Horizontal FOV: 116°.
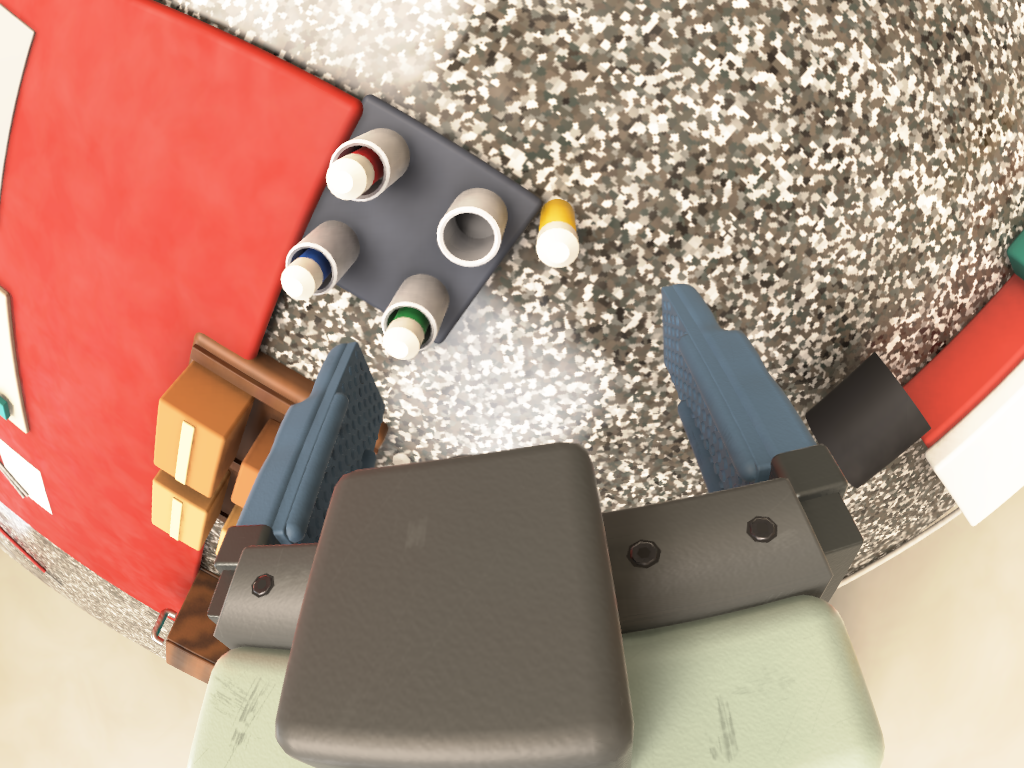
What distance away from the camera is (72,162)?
8.89 inches

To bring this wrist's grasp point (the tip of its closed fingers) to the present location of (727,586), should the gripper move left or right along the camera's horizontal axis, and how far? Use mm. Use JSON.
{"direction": "right", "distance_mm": 28}

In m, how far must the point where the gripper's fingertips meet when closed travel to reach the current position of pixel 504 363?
0.159

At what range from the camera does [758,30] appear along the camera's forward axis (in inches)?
7.24

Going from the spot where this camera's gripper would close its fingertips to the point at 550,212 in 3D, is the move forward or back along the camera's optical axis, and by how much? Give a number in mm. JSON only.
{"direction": "forward", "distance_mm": 76}

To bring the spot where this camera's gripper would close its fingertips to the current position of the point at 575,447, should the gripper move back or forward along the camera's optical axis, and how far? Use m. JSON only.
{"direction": "back", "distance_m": 0.103}

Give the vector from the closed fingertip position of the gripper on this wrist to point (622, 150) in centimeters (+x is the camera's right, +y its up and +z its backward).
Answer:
(5.5, 10.7, -7.4)

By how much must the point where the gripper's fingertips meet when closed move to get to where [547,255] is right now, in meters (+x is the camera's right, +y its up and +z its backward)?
(0.015, 0.045, -0.056)

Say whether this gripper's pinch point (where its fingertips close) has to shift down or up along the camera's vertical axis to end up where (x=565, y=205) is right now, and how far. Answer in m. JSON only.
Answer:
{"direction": "up", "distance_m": 0.080}

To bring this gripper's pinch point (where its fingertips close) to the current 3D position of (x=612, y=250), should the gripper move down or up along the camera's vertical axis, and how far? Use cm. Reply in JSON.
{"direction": "up", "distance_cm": 6.2}

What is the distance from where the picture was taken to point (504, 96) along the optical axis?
0.220 m

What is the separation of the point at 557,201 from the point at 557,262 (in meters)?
0.052

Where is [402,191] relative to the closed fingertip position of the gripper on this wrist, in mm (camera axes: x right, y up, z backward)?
(-58, 90, -88)

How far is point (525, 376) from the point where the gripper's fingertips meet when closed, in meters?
0.164

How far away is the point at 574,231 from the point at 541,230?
0.58 inches

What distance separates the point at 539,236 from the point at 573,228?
1.7 cm

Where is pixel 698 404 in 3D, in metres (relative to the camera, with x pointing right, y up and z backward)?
(0.048, -0.005, -0.124)

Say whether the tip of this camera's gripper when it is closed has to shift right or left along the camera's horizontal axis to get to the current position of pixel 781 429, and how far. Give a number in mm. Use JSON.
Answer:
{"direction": "right", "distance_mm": 53}

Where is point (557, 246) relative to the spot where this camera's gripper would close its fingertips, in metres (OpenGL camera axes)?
(0.019, 0.048, -0.053)

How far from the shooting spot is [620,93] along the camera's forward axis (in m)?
0.214
